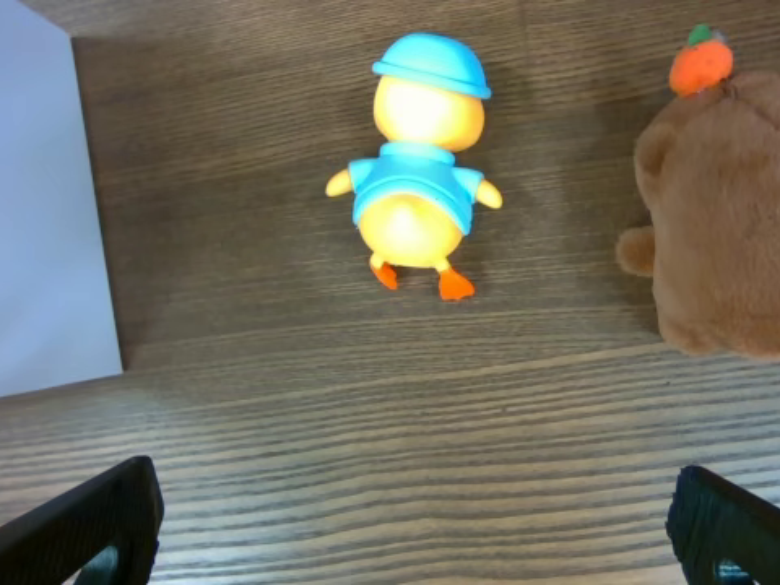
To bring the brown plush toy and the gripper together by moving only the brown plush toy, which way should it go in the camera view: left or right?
left
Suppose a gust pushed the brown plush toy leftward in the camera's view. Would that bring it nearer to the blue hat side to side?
yes
